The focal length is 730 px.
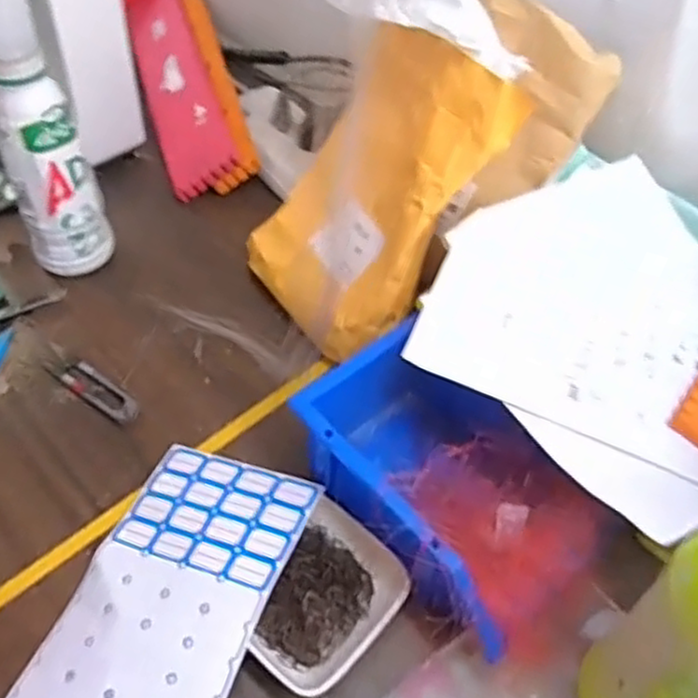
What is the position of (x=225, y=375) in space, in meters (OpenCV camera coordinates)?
(-0.097, 0.019, 0.565)

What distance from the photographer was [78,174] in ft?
1.83

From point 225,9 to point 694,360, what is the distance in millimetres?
927

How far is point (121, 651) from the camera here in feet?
1.36

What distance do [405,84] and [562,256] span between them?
16.5cm

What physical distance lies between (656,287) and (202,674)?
38.6 centimetres

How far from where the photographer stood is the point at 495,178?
0.57 metres

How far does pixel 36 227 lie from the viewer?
0.57 metres

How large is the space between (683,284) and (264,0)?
2.773 feet

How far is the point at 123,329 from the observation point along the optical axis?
587 millimetres

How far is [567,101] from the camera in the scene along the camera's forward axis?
51.4 cm

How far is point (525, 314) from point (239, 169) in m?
0.34

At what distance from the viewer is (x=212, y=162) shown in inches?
27.14

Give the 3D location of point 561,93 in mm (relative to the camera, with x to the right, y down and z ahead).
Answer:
(149, -181, 513)

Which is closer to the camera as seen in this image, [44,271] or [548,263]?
[548,263]

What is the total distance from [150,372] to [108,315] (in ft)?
0.25

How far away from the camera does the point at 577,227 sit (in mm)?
532

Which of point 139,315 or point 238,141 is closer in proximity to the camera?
point 139,315

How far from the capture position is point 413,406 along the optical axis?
56.7cm

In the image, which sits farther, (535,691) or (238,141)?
(238,141)

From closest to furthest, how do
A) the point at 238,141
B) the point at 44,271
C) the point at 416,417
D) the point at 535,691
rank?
the point at 535,691
the point at 416,417
the point at 44,271
the point at 238,141

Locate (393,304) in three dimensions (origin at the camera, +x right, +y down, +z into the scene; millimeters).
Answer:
(31, -33, 524)

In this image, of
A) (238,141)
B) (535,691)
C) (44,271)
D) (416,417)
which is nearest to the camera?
(535,691)
